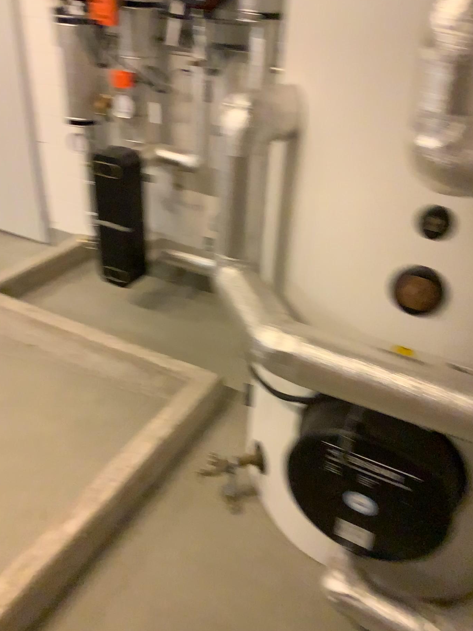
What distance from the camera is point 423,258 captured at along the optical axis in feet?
3.45

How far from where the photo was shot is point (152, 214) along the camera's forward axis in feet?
8.85

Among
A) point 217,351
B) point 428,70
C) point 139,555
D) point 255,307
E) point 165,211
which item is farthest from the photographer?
point 165,211

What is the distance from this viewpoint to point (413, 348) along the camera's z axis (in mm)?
1153

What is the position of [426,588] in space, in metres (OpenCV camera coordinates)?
(0.46, 0.66, 1.35)

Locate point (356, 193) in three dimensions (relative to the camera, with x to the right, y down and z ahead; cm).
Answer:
(24, -24, 108)

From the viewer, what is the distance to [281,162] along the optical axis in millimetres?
1136

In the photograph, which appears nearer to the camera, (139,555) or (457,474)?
(457,474)

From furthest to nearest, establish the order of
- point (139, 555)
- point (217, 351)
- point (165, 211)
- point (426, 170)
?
point (165, 211), point (217, 351), point (139, 555), point (426, 170)

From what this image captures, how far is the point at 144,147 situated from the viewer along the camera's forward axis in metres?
2.51

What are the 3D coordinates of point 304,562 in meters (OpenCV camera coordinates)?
(0.19, 0.69, 1.56)

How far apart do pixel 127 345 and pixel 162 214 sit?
0.77 meters

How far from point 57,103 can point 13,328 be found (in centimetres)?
126

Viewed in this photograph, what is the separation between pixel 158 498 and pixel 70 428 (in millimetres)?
451

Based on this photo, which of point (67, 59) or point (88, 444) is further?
point (67, 59)

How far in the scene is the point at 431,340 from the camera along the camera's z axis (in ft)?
3.69

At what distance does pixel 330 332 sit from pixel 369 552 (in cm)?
56

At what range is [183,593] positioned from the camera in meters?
1.47

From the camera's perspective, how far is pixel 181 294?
9.46ft

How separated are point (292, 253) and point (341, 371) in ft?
1.01

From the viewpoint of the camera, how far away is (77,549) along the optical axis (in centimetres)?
147

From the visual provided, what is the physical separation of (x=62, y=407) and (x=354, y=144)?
1.50 metres

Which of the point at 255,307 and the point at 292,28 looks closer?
the point at 292,28
